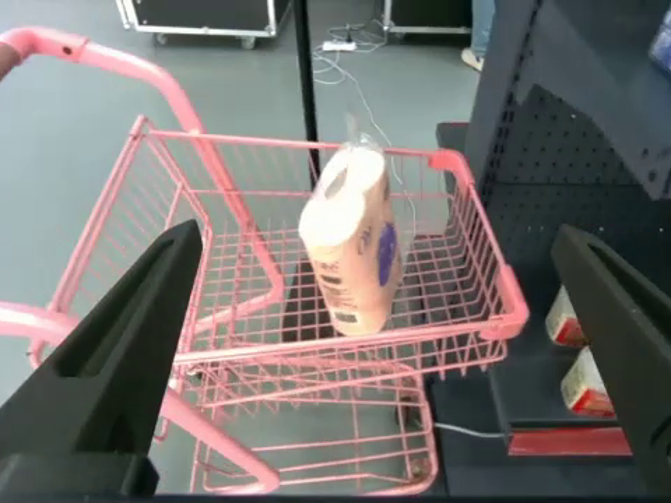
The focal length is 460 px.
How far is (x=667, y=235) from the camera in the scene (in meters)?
0.73

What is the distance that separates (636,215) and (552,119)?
252mm

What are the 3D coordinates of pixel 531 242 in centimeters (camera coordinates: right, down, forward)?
(32.9, -1.5, 75.4)

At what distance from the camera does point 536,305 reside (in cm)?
71.9

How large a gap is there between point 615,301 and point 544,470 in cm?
101.2

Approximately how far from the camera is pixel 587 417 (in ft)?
1.92

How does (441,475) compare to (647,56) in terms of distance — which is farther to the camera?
(441,475)

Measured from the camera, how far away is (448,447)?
957mm

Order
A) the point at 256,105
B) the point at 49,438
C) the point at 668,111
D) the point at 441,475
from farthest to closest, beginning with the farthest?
the point at 256,105
the point at 441,475
the point at 668,111
the point at 49,438

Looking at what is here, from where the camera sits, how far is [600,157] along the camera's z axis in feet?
2.04

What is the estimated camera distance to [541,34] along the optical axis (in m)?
0.49

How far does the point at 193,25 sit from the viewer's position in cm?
229.0

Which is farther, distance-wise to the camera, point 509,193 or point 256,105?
point 256,105

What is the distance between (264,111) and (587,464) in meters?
1.86

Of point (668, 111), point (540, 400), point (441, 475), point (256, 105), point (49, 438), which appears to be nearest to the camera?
point (49, 438)

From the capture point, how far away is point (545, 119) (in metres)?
0.59

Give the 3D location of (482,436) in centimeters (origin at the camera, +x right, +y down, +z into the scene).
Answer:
(31.9, 40.0, 96.9)

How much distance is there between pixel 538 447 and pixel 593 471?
47.3 cm

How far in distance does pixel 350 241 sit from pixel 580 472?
814mm

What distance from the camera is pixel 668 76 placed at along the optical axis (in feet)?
1.20

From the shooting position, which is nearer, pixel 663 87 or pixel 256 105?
pixel 663 87

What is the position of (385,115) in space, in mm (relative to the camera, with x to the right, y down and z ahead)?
(230, -625, 2097)

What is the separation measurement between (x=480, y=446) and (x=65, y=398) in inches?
40.37
